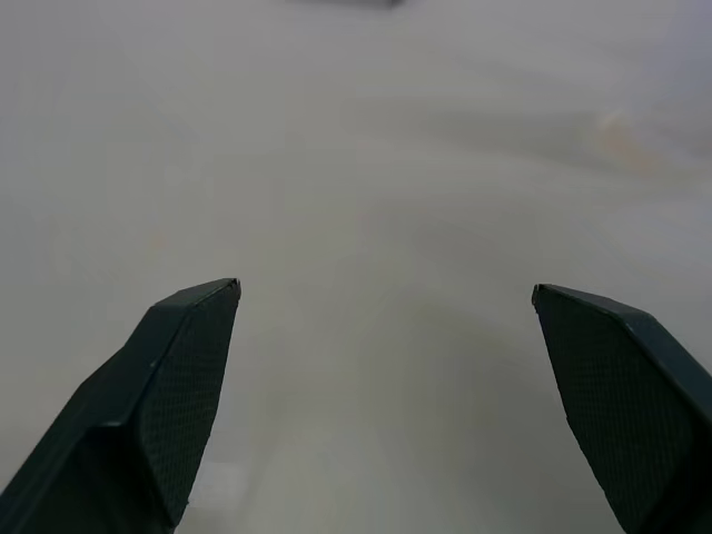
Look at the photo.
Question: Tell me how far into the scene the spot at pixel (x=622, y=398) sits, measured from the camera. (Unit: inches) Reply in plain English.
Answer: Maybe 2.7 inches.

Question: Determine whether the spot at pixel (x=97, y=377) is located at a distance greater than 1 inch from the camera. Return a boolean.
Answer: true

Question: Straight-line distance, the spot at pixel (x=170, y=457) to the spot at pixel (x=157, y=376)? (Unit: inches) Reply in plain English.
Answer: About 0.5 inches apart.

